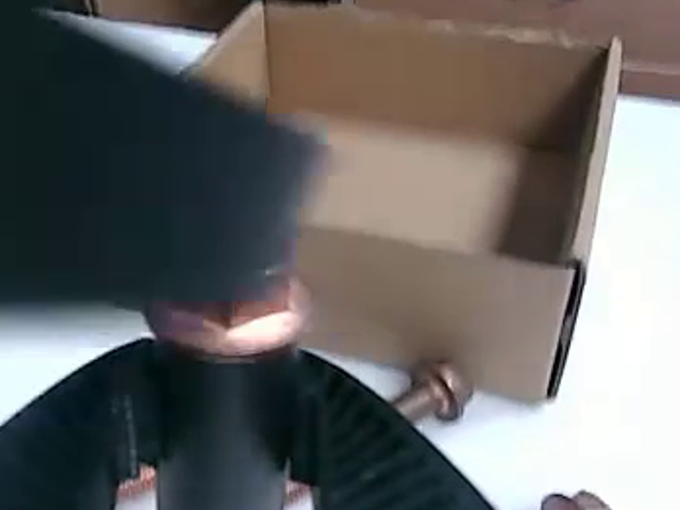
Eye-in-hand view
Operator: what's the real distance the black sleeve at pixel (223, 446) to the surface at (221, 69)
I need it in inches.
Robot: 10.0in.
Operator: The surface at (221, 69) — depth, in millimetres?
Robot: 351mm.
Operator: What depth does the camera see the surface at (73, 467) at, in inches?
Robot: 4.0in.
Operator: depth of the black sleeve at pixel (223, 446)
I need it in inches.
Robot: 4.7in.
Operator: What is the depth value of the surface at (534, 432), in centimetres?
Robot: 25.9cm.
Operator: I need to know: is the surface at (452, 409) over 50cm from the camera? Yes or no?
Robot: No.
